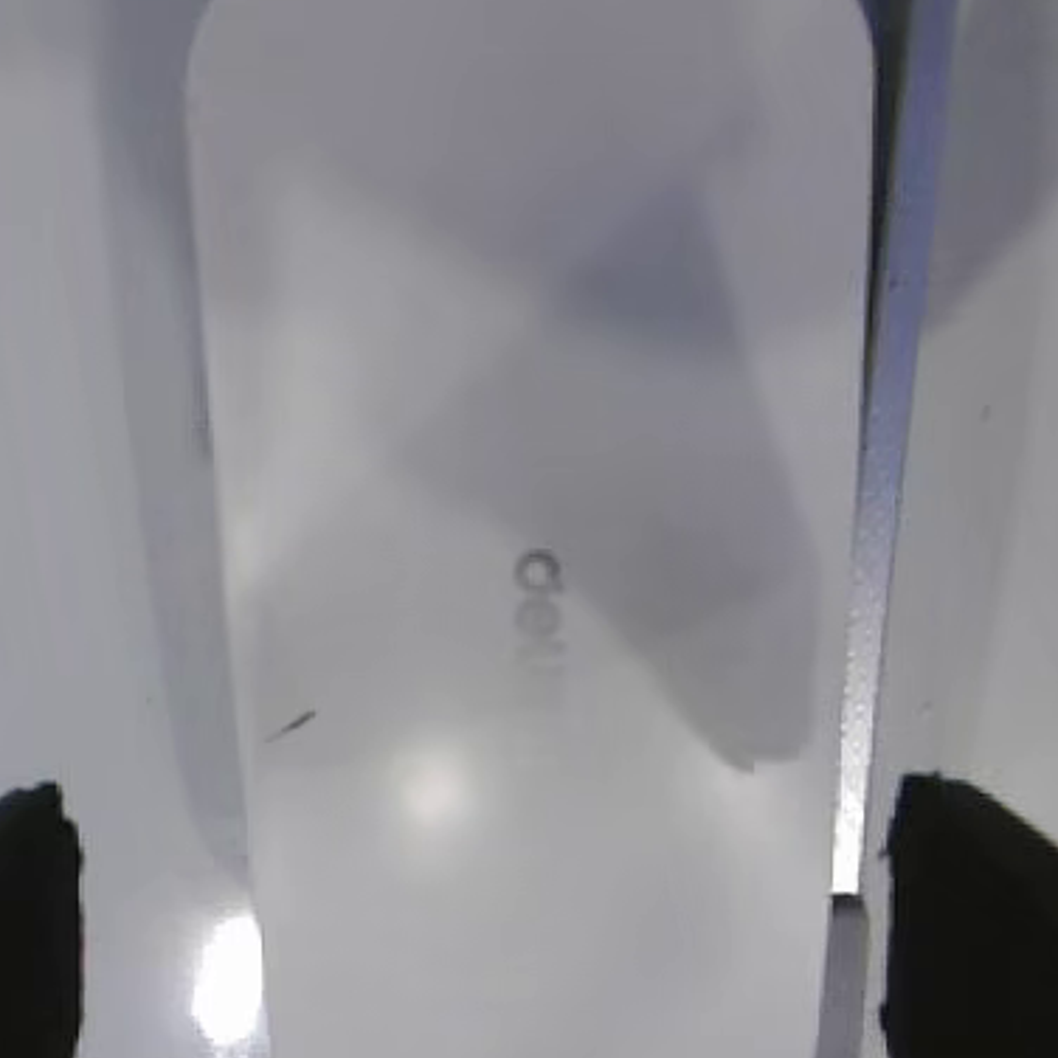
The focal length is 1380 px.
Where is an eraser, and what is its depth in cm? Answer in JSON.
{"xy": [527, 547], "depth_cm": 14.0}
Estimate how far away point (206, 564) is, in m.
0.182
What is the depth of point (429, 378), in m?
0.135
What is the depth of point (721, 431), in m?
0.137
